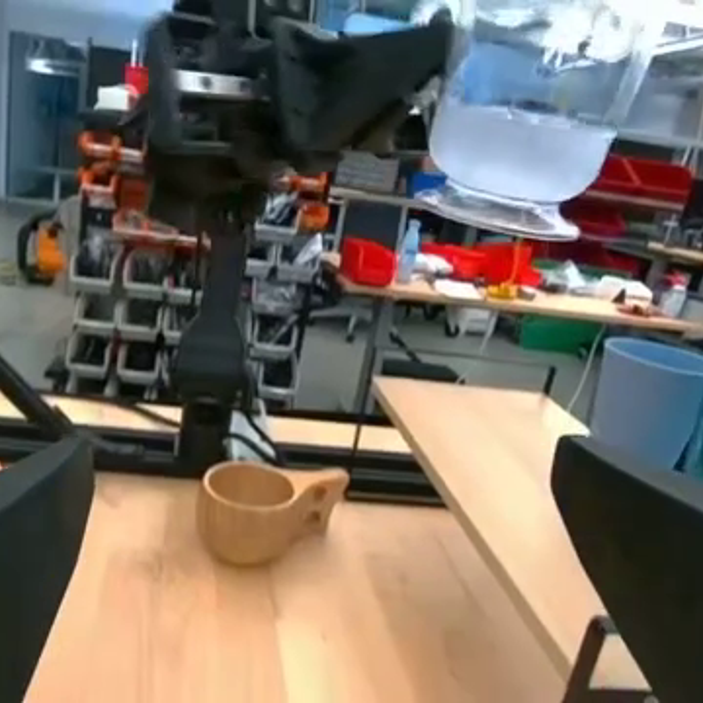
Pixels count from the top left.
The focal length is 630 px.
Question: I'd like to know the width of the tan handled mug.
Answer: Around 8.7 centimetres

